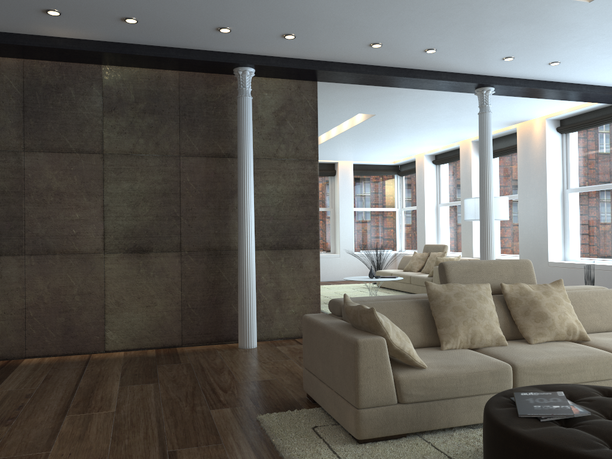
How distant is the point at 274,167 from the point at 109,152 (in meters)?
1.72

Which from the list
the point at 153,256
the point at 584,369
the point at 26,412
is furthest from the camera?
the point at 153,256

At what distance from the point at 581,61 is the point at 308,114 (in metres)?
3.01

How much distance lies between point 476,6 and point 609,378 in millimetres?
2966

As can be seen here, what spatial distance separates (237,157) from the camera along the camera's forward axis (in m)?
5.75

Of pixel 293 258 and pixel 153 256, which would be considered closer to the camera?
pixel 153 256

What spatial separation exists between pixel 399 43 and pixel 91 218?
3495 mm

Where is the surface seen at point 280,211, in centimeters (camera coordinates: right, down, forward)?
(-29, -20, 588)

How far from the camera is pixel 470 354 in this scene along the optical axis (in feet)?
10.9

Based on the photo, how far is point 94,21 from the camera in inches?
178

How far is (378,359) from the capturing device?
2.87 metres

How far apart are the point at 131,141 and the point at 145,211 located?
0.73m

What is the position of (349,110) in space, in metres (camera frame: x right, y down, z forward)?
(0.64, -1.76, 7.87)

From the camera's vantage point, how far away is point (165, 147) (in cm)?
553

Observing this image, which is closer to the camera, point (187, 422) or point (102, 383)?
point (187, 422)

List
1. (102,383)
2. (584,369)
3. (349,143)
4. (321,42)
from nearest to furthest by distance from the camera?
(584,369), (102,383), (321,42), (349,143)

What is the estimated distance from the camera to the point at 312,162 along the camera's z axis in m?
6.00

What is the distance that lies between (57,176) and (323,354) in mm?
3426

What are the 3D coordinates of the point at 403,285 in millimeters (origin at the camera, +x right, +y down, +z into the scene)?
(1886, 1097, 10294)

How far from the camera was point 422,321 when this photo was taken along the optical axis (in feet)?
11.8

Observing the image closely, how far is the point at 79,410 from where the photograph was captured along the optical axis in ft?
11.6

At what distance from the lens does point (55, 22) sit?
451cm

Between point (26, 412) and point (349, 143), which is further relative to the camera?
point (349, 143)
